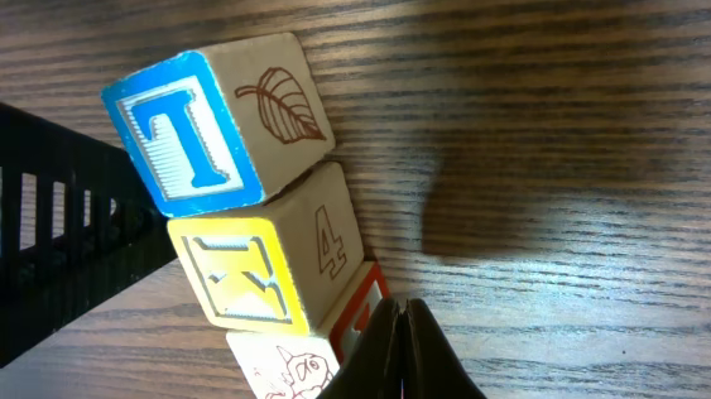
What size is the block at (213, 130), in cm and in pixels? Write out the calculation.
Physical size ~ 4.1 cm
Endpoints: (135, 164), (314, 88)
Size in the image = sqrt((314 - 135)**2 + (164 - 88)**2) = 194 px
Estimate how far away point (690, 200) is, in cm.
8.3
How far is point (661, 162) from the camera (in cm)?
8.2
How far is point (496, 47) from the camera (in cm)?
8.4
